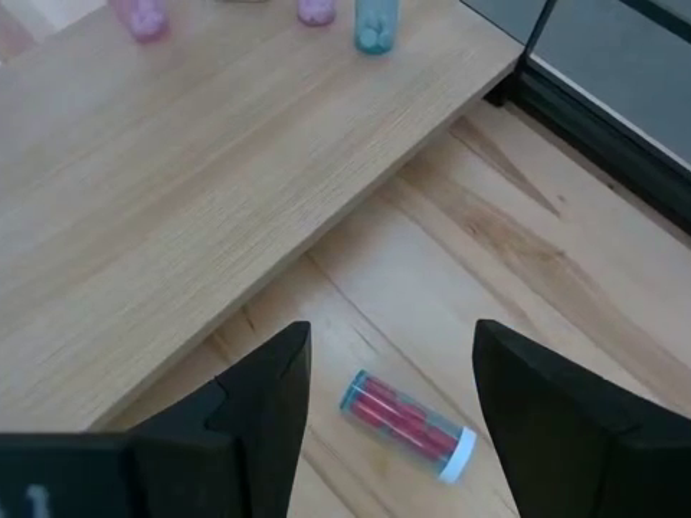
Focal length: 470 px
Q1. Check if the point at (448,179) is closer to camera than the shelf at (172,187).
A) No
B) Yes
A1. A

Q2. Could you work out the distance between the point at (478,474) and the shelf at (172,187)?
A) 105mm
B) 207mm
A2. B

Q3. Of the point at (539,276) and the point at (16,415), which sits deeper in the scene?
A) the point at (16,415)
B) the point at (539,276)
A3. B

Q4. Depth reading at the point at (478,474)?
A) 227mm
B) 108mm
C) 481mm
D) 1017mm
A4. A

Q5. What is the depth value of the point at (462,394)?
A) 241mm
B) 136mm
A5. A

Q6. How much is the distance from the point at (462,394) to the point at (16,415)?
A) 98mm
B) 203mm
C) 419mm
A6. B

